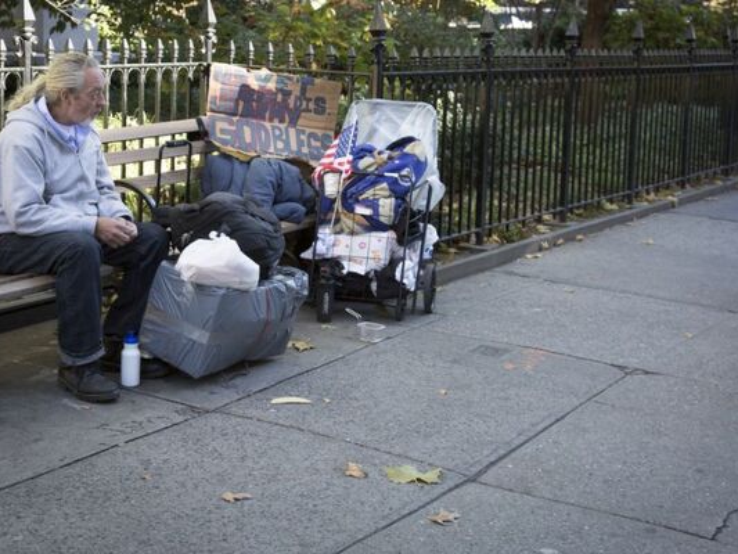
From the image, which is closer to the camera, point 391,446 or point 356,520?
point 356,520

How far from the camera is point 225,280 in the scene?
5621 mm

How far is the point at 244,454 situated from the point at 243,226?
4.62ft

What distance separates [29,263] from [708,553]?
311cm

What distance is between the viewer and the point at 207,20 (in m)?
7.50

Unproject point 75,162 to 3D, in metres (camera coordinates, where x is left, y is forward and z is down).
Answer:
(1.35, 5.71, -0.52)

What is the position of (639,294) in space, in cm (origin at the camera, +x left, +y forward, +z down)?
(-182, 832, 12)

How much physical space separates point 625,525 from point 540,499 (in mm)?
350

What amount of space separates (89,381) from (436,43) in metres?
10.3

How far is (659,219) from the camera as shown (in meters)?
11.6

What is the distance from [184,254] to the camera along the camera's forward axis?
5.68 meters

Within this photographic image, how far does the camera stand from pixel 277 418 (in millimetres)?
5383

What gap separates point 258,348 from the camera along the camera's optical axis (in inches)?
234

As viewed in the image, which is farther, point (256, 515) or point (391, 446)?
point (391, 446)

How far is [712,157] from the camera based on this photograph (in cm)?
1396

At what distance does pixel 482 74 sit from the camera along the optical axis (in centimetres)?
887

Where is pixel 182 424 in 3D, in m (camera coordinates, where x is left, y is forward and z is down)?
(0.79, 5.24, 0.62)

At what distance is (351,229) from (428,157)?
0.72 metres

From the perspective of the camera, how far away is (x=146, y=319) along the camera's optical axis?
580 cm

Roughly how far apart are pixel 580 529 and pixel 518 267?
188 inches

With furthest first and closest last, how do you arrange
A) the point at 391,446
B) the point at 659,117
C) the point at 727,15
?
the point at 727,15, the point at 659,117, the point at 391,446

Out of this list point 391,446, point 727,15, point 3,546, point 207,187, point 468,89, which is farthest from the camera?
point 727,15

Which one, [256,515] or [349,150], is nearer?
[256,515]
